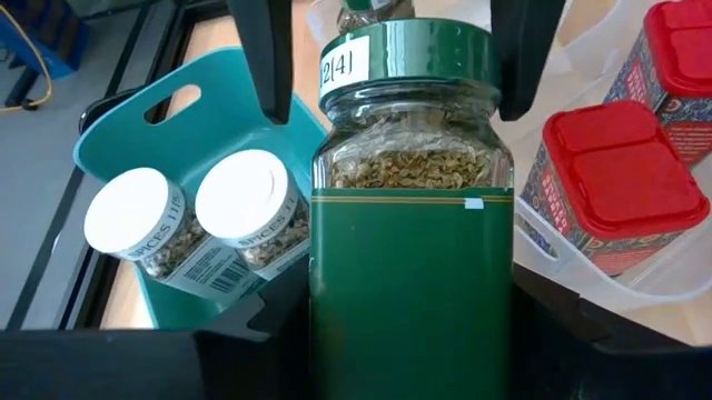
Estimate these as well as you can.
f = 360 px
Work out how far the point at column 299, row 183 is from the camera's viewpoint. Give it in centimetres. 28.7
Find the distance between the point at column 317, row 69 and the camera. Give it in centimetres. 35.4
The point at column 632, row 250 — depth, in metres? 0.160
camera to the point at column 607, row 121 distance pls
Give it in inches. 6.4
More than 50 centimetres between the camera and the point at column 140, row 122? no
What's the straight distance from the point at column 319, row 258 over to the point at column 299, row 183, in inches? 8.6
